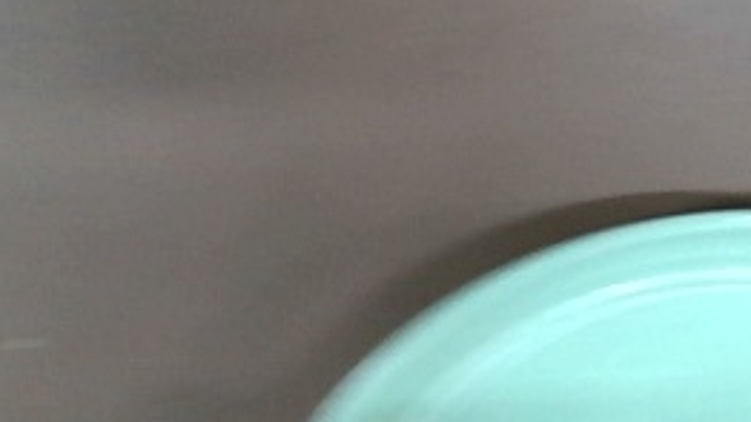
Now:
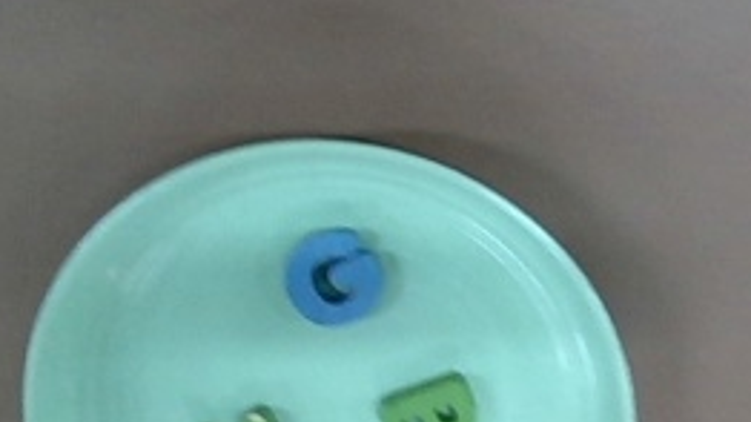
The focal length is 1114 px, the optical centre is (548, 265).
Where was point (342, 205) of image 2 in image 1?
[741, 305]
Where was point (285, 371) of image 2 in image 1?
out of view
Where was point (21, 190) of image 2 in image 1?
[224, 304]
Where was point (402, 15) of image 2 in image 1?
out of view
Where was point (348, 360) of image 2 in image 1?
out of view
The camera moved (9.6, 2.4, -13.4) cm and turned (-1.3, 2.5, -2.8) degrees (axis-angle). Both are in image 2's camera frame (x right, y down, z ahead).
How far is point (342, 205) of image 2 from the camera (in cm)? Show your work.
In image 1: (741, 305)
Lens distortion: small
Corrected for the turn = (741, 305) rotated by (1.3, -2.5, 2.8) degrees = (690, 288)
Shift in x = 690 - 342 = 348 px
Pixels from centre = 690 - 548 = 142 px
Depth = (focal length · move right - pixels from centre · move ahead) / shift = (1114 · 9.6 - 142 · (-13.4)) / 348 = (10694.4 - (-1902.8)) / 348 = 12597.2 / 348 = 36.2 cm
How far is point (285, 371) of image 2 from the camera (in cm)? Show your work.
In image 1: out of view, so can't triangulate
Depth by eye ≈ 37.8 cm
